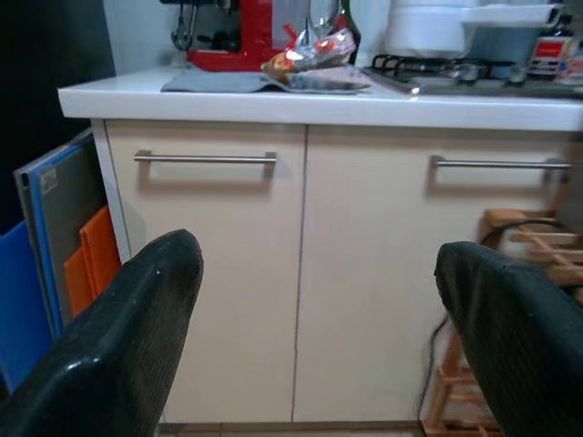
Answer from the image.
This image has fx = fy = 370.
The wrapped packet near (310, 55) closer than the spot at pixel (115, 21)?
yes

what is distance of the cream cabinet near (300, 272) to the camera
Tell me briefly.
The cream cabinet near (300, 272) sits about 637 millimetres away.

Distance from camera to the spot at pixel (427, 33): does it exceed 600 millimetres?
yes

Please give distance of the wrapped packet near (310, 55) from the cream cabinet near (300, 272). Tell me briefly.
349 millimetres

Which is farther from the spot the photo was taken from, the spot at pixel (73, 220) or the spot at pixel (275, 45)? Tell me briefly.
The spot at pixel (275, 45) is further away.

